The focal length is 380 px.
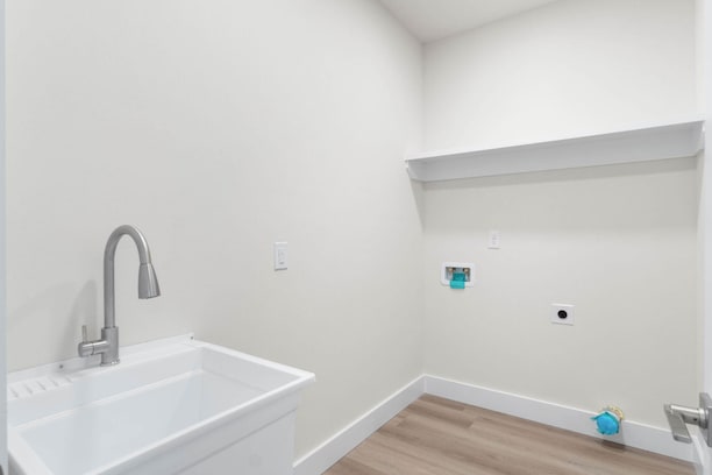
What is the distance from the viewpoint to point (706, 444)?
0.65m

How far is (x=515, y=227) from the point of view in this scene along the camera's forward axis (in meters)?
2.47

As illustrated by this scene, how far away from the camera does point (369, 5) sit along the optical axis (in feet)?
7.41

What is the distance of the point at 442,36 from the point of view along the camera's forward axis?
8.97 ft

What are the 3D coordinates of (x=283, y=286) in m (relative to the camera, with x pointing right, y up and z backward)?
(-0.32, -0.22, -1.70)

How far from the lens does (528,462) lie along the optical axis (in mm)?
1935

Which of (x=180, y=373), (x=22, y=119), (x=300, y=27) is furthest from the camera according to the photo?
(x=300, y=27)

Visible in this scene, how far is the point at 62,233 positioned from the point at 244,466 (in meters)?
0.77

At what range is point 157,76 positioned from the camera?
4.06 feet

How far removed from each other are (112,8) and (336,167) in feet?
3.71

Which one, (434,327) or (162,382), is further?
(434,327)

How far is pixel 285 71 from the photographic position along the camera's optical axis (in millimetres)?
1701

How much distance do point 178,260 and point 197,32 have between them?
806 millimetres

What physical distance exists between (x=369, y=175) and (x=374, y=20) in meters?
0.93

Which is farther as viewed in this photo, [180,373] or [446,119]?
[446,119]

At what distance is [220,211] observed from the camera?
1423mm

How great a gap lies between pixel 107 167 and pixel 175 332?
56cm

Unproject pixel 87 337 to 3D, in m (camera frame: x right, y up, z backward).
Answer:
(-0.74, -0.28, -1.05)

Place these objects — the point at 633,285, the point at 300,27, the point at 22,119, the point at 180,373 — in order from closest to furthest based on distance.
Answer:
1. the point at 22,119
2. the point at 180,373
3. the point at 300,27
4. the point at 633,285

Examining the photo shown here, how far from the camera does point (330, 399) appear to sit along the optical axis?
77.2 inches

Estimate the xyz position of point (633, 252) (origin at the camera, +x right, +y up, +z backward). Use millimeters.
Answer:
(1519, -80, -2112)

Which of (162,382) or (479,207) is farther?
(479,207)

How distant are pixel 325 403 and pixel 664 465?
173cm
